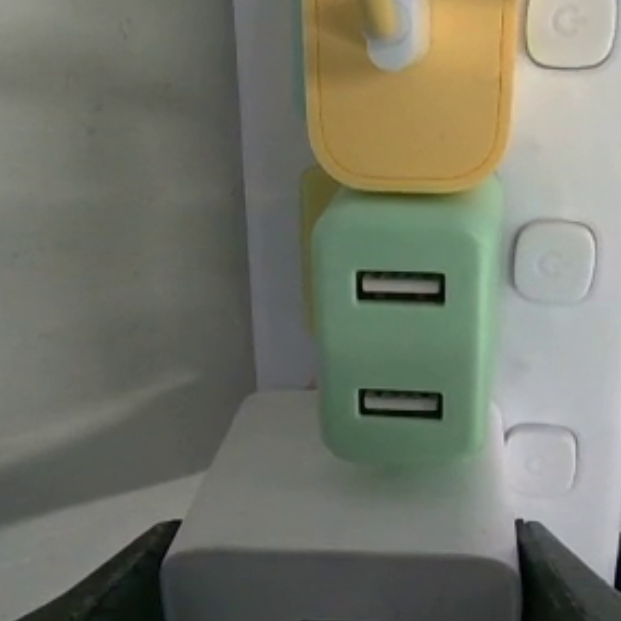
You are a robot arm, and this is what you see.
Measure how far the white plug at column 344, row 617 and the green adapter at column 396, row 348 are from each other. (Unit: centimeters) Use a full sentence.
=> The vector from the white plug at column 344, row 617 to the green adapter at column 396, row 348 has a length of 4cm.
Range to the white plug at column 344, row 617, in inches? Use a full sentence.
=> The estimated depth of the white plug at column 344, row 617 from the camera is 5in.
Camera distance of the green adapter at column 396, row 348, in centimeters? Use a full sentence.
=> The green adapter at column 396, row 348 appears at a camera distance of 12cm.
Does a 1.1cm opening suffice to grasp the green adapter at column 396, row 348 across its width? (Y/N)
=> N.
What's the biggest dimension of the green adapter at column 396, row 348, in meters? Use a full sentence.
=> Tip to tip, the green adapter at column 396, row 348 measures about 0.04m.
